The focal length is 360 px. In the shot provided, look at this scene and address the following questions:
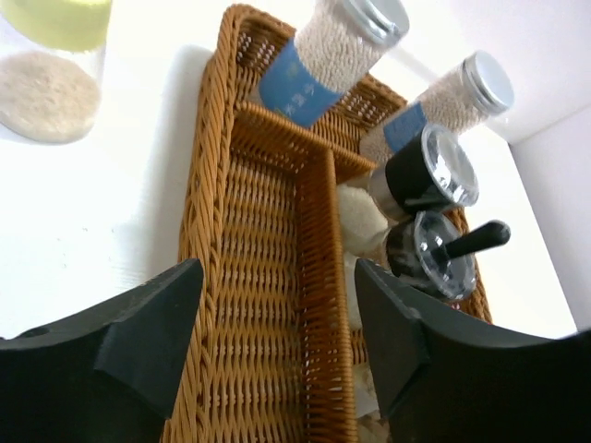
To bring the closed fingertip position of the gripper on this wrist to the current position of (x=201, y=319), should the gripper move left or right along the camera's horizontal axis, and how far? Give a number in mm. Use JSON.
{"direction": "left", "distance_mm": 39}

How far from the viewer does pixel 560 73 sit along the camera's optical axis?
66.0 centimetres

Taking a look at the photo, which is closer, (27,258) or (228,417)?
(27,258)

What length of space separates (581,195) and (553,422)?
86.7 centimetres

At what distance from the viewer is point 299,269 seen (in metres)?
0.292

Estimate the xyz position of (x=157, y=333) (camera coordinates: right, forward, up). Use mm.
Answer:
(-38, 104, -31)

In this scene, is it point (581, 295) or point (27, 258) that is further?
point (581, 295)

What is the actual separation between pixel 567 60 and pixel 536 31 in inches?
4.16

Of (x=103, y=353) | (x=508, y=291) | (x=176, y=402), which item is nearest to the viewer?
(x=103, y=353)

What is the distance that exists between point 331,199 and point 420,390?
21.3 centimetres

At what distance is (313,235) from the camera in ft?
0.948

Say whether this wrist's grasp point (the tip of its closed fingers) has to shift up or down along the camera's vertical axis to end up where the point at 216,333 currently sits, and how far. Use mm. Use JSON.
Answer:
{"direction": "down", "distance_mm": 54}

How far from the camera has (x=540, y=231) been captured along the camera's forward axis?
752mm

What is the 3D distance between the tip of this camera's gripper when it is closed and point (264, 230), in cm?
14.8

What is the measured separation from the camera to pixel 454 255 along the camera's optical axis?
226 mm

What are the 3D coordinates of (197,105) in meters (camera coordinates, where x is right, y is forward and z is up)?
(-0.081, 0.317, 0.107)

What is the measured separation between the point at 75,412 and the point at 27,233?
181mm

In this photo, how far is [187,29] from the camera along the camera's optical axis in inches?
13.71

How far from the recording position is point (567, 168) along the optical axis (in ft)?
2.424

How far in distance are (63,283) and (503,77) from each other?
383 mm

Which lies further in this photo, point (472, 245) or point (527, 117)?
point (527, 117)

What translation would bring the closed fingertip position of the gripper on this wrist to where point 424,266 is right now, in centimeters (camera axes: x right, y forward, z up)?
(8.6, 6.6, -0.7)

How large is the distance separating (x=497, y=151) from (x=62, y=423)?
33.25 inches

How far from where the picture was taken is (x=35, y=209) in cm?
21.3

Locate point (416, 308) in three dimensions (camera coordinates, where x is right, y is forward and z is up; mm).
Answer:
(32, 89, -20)

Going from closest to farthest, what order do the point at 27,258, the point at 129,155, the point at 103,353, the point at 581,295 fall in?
the point at 103,353 < the point at 27,258 < the point at 129,155 < the point at 581,295

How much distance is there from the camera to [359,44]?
236 mm
